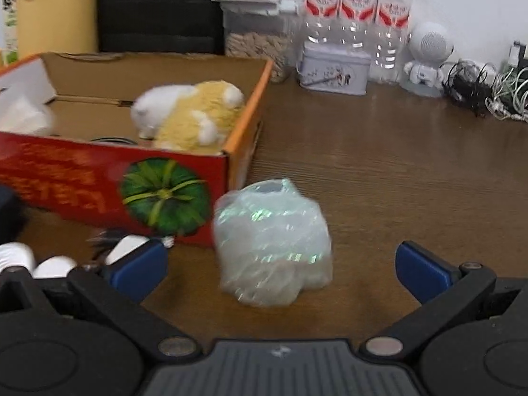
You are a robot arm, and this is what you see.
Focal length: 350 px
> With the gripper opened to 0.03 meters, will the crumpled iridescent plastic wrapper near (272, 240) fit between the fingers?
No
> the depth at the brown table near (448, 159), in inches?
The depth is 14.4 inches.
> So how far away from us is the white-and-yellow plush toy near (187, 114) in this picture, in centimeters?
The white-and-yellow plush toy near (187, 114) sits about 26.6 centimeters away.
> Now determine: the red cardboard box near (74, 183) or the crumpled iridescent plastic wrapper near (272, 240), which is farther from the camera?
The farther one is the red cardboard box.
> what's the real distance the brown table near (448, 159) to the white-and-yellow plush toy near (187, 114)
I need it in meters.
Close to 0.280 meters.
